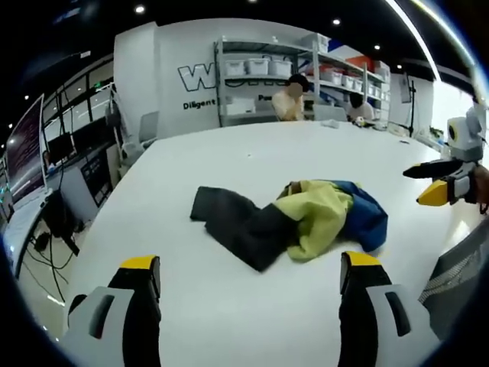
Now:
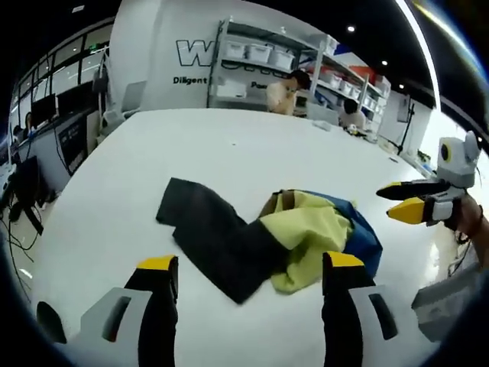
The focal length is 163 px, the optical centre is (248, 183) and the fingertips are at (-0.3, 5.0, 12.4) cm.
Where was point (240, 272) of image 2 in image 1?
[259, 246]
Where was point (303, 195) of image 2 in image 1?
[308, 182]
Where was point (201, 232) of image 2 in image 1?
[227, 222]
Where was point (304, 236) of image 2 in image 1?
[308, 209]
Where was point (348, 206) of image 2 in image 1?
[351, 186]
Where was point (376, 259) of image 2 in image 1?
[382, 227]
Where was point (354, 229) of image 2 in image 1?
[355, 201]
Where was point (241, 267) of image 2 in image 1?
[259, 243]
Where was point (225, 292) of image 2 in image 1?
[248, 263]
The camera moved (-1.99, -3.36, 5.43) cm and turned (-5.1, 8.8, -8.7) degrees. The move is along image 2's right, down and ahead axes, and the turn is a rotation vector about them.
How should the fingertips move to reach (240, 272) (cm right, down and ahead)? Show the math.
Same point in image 1: (259, 246)
Lens distortion: too large to triangulate
Depth: about 15.8 cm
Right of the camera: about -0.8 cm
Down from the camera: about 9.7 cm
From the fingertips = (right, down, depth) - fingertips = (-0.8, 9.7, 15.8) - (-0.3, 5.0, 12.4) = (-0.5, 4.7, 3.4) cm
If I closed now, would that point be between the fingertips? no
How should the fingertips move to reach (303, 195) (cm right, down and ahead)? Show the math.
Same point in image 1: (308, 182)
Lens distortion: small
Corrected for the turn = (308, 182) rotated by (5.1, -8.8, 8.7) degrees = (282, 175)
Parallax in x = 282 - 303 = -21 px
Pixels from centre = 282 - 248 = 34 px
Depth = (focal length * move right - pixels from centre * move ahead) / parallax = (163 * (-1.99) - 34 * 5.43) / (-21) = (-324.37 - 184.62) / (-21) = -508.99 / (-21) = 24.2 cm
Right of the camera: about 8.6 cm
Down from the camera: about 1.9 cm
From the fingertips = (right, down, depth) - fingertips = (8.6, 1.9, 24.2) - (-0.3, 5.0, 12.4) = (8.9, -3.1, 11.8) cm
If I closed now, would that point be between the fingertips? no
